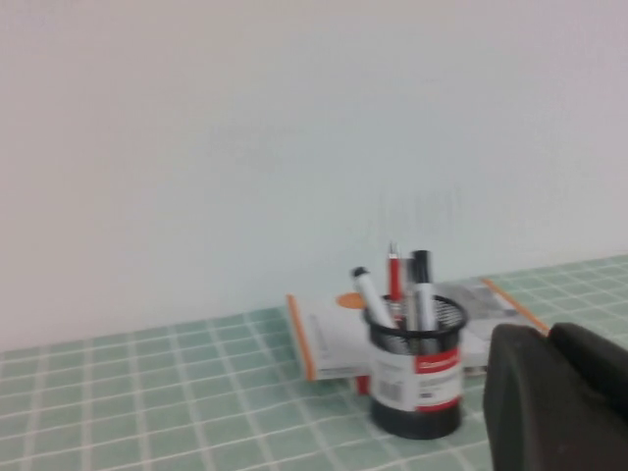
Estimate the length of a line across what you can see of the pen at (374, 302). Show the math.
True span ~ 5.8 cm
Edges: (357, 268), (385, 325)
Span in pixels = sqrt((385 - 357)**2 + (325 - 268)**2) = 64 px
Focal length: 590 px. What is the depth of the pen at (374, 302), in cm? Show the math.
Depth = focal length * true span / span in pixels = 590 * 5.8 / 64 = 53.5 cm
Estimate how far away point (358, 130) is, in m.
0.745
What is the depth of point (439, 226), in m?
0.820
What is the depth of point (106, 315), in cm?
72.3
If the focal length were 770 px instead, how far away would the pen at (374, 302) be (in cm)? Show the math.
Depth = focal length * true span / span in pixels = 770 * 5.8 / 64 = 69.8 cm
